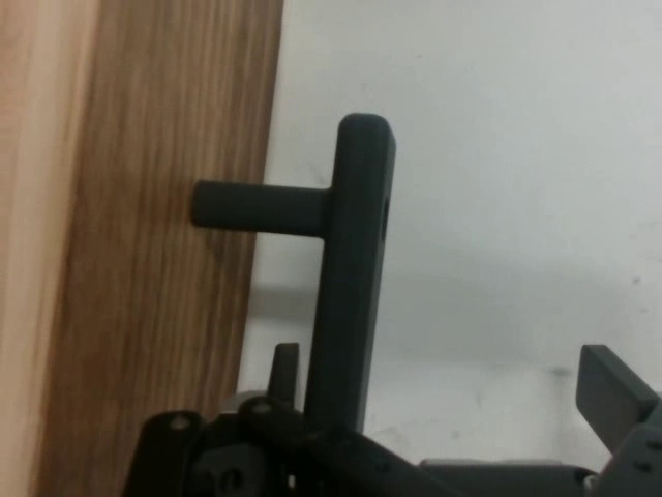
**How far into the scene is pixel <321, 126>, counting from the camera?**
Approximately 245 mm

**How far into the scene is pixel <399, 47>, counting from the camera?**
Approximately 240 mm

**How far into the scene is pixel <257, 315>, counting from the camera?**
Approximately 243 mm

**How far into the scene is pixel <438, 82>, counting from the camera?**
Approximately 235 mm

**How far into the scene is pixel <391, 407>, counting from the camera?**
Approximately 231 mm

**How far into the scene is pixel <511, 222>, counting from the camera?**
Approximately 225 mm

